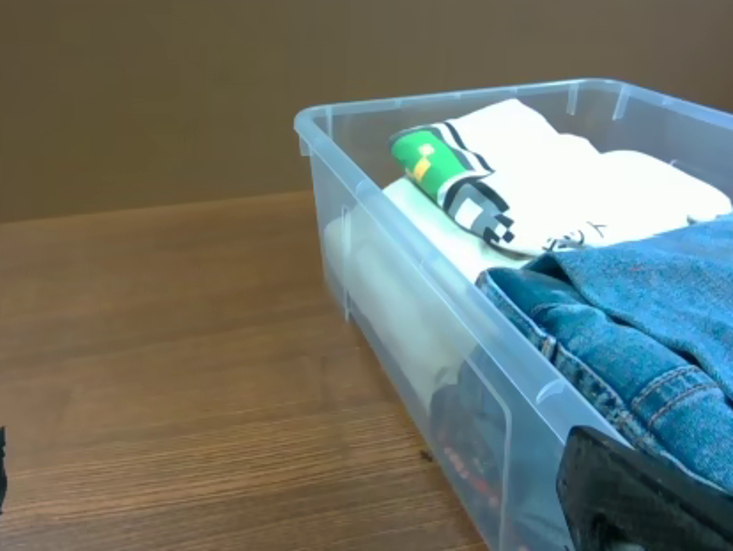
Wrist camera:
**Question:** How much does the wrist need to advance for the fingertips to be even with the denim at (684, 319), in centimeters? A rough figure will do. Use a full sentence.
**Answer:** Only counting the approach direction, the denim at (684, 319) is forward of the fingertip plane by 11 centimeters.

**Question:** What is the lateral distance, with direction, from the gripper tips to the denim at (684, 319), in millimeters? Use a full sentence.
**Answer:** Measured sideways from the fingers, the position of the denim at (684, 319) is 149 millimeters right.

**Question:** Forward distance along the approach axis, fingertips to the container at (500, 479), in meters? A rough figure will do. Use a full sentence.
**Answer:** Along where the gripper points, the separation between its tips and the container at (500, 479) is 0.09 meters.

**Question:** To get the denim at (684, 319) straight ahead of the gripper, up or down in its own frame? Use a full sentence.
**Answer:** To aim directly at the denim at (684, 319), the end effector must shift, in its own frame, down.

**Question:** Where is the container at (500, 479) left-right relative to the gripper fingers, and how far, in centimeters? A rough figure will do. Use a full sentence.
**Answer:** The arm's lateral step to align the jaws with the container at (500, 479) is 8 centimeters right.

